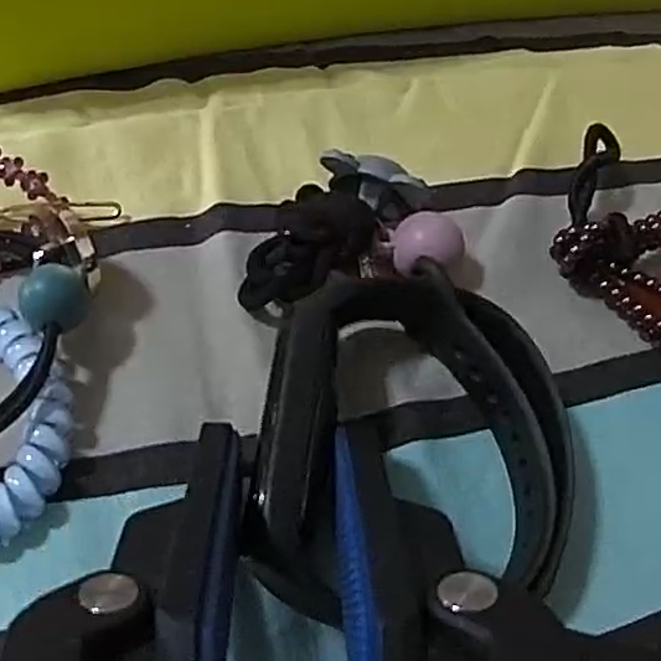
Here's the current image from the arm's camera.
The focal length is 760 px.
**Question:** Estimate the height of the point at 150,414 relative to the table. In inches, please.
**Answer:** 0.0 inches

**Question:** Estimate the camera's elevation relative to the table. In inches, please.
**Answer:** 5.0 inches

